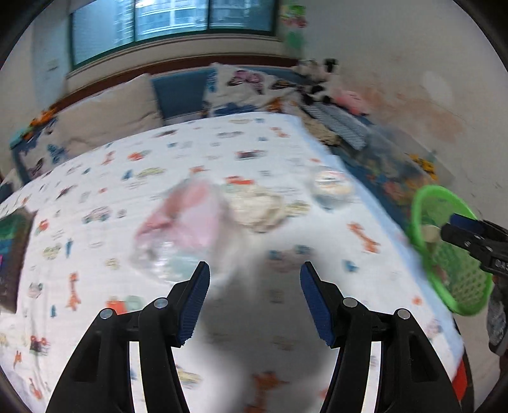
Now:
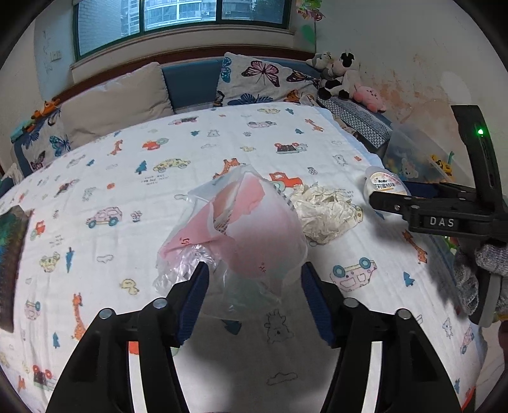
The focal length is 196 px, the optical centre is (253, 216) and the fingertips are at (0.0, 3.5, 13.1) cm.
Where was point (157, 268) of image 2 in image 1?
[133, 248]
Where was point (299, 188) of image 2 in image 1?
[246, 187]
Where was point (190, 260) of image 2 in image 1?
[152, 239]
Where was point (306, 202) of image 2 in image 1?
[243, 198]
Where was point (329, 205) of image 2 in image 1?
[259, 198]
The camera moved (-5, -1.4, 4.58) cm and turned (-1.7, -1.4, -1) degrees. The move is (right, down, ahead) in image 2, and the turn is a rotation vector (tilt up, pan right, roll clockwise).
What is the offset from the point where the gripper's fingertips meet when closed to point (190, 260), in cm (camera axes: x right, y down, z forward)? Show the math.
Match in image 1: (152, 239)
Lens distortion: too large to triangulate
Depth ≈ 12.4 cm
Right of the camera ≈ -4.2 cm
Down from the camera ≈ 2.9 cm
From the fingertips = (right, down, depth) − fingertips = (-4.2, 2.9, 12.4) − (0.0, 3.5, 13.1) = (-4.2, -0.6, -0.7) cm
Would closing now pinch that exact spot? maybe
